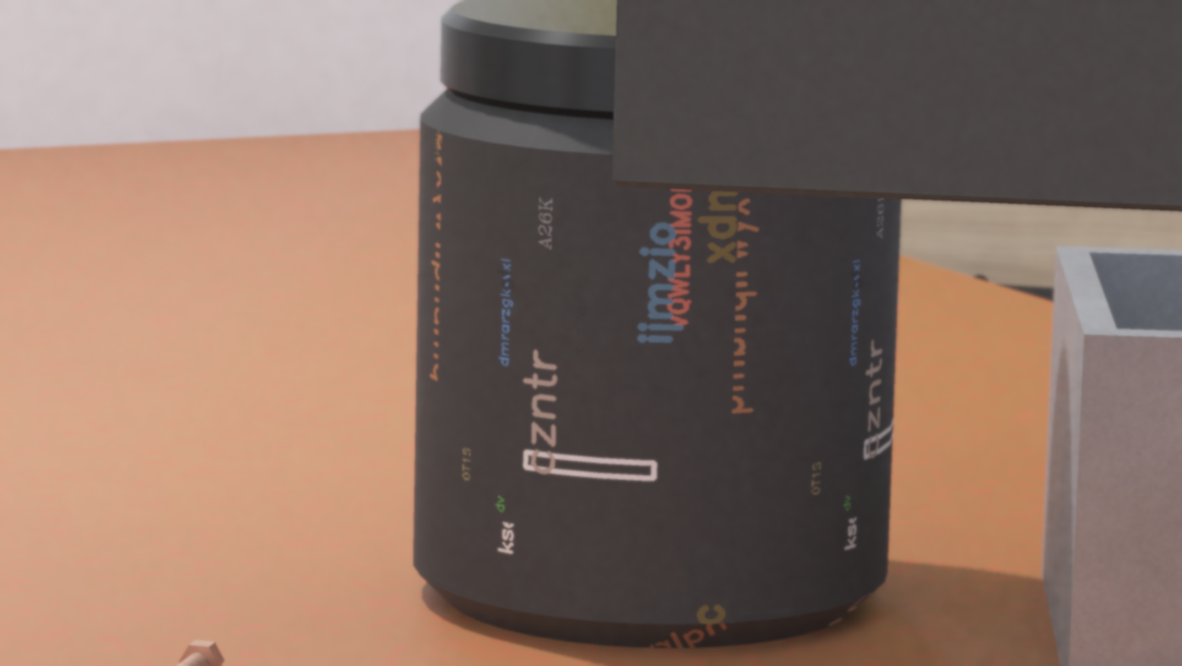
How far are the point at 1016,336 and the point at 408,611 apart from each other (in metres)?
0.32

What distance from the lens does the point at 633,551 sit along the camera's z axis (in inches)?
29.44

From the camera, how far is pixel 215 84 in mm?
1361

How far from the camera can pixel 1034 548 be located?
83.8 centimetres

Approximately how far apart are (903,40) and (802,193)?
0.02m

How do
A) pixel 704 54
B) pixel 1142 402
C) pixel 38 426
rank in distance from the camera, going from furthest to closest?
1. pixel 38 426
2. pixel 1142 402
3. pixel 704 54

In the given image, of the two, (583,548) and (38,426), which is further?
(38,426)

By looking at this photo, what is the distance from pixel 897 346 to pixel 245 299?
0.17m

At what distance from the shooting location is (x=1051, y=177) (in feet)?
1.81

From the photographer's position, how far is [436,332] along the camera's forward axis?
0.77m

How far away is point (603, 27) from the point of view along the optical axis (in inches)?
29.48

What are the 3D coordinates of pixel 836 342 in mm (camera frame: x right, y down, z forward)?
(44, 2, 754)

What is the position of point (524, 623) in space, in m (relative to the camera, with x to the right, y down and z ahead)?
(-0.012, 0.052, 0.760)

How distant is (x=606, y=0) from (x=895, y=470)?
0.16 meters

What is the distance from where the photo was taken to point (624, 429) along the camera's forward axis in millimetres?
744

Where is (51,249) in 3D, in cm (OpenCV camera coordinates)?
(-14.6, -2.3, 115.2)

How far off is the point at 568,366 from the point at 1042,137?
0.672ft

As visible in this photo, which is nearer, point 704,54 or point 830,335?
point 704,54

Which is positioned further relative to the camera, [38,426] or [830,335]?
[38,426]

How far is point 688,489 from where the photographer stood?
0.75m

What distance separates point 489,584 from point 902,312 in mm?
347

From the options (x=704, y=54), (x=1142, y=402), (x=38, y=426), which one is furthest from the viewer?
(x=38, y=426)

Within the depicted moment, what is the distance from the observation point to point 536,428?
74.9 cm
